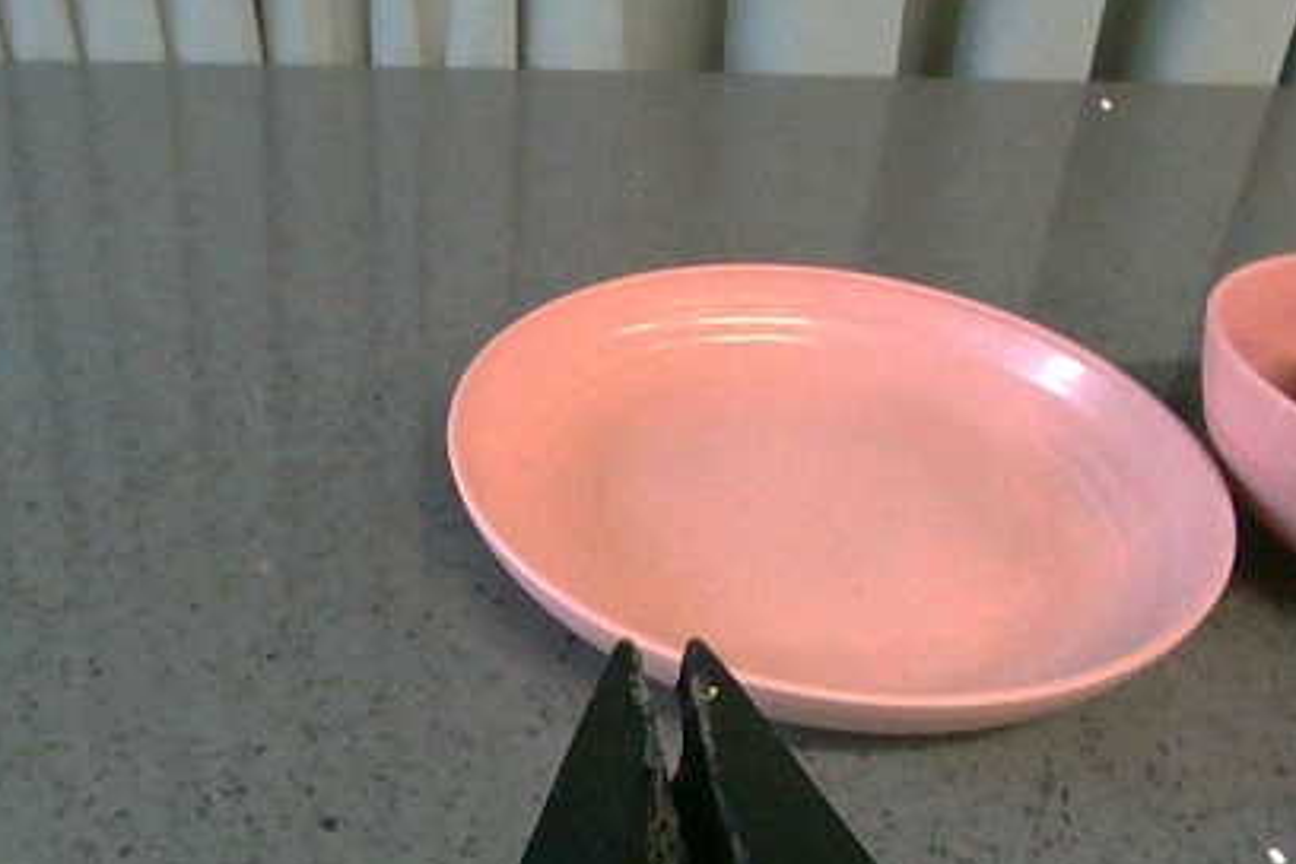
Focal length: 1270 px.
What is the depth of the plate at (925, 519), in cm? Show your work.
Physical span ≈ 18.4 cm
Opposite edges: (457, 384), (1206, 609)
Span in pixels = √((1206 - 457)² + (609 - 384)²) = 782 px
Depth = focal length · physical span / span in pixels = 1270 · 18.4 / 782 = 29.9 cm
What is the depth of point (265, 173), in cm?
55.9
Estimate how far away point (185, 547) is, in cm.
32.1
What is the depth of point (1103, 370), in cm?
35.9
